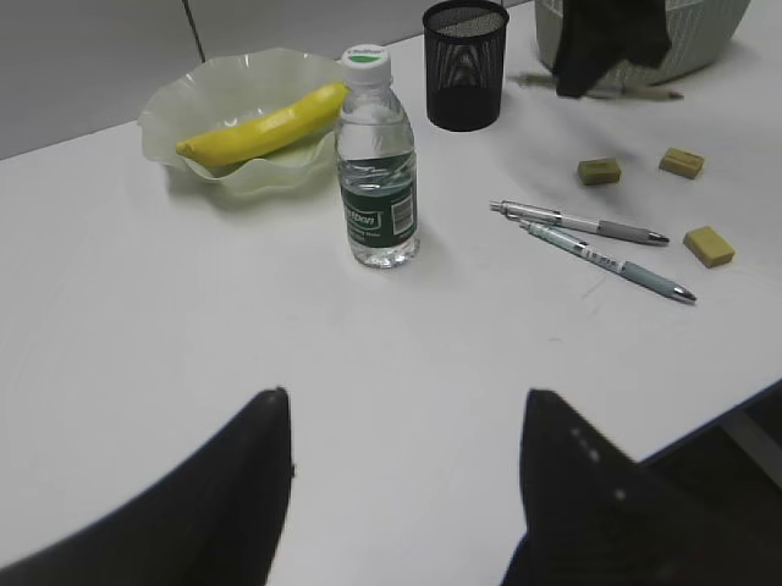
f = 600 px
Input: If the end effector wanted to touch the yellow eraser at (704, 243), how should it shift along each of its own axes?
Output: Right by 24.2 cm / down by 8.0 cm / forward by 35.4 cm.
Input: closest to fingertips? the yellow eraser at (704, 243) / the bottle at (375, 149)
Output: The bottle.
